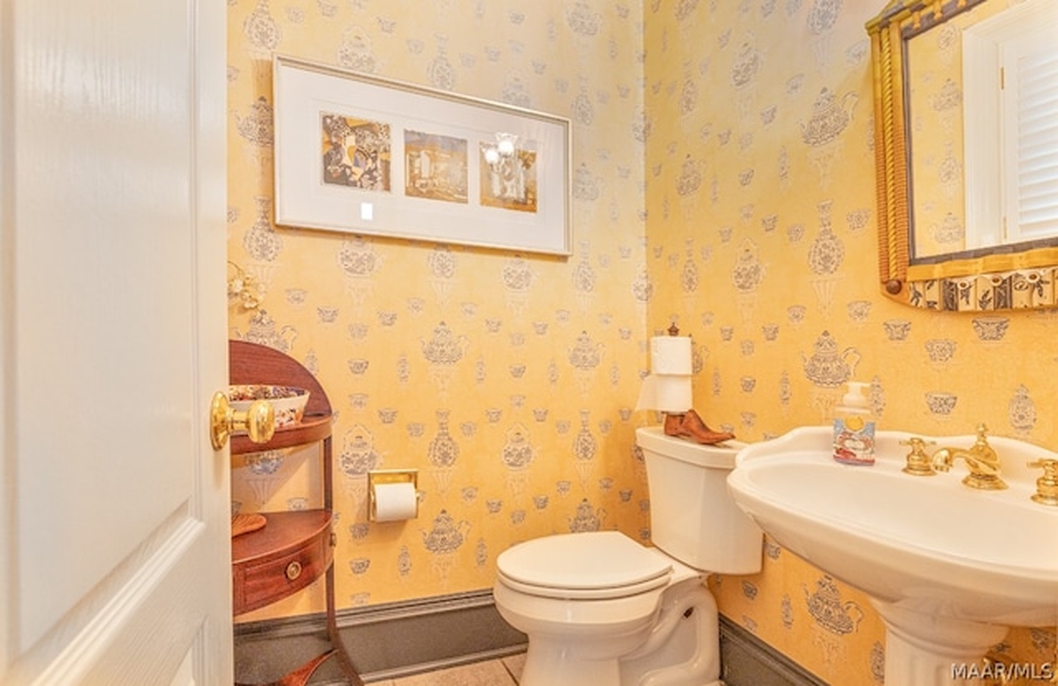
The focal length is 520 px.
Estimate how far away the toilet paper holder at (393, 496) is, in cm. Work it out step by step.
Endpoints: (367, 496), (420, 496)
Physical size ≈ 17.0 cm
Apparent size = 420 − 367 = 53 px
Distance from the camera = focal length × physical size / apparent size = 520 × 17.0 / 53 = 166.8 cm
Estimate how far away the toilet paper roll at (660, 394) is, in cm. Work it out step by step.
Endpoints: (638, 395), (693, 395)
Physical size ≈ 17.7 cm
Apparent size = 693 − 638 = 55 px
Distance from the camera = focal length × physical size / apparent size = 520 × 17.7 / 55 = 167.3 cm
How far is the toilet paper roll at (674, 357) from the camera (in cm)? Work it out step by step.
Endpoints: (650, 355), (692, 355)
Physical size ≈ 13.7 cm
Apparent size = 692 − 650 = 42 px
Distance from the camera = focal length × physical size / apparent size = 520 × 13.7 / 42 = 169.6 cm
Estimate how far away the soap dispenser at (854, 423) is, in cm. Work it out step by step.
Endpoints: (854, 381), (854, 465)
Physical size ≈ 19.0 cm
Apparent size = 465 − 381 = 84 px
Distance from the camera = focal length × physical size / apparent size = 520 × 19.0 / 84 = 117.6 cm
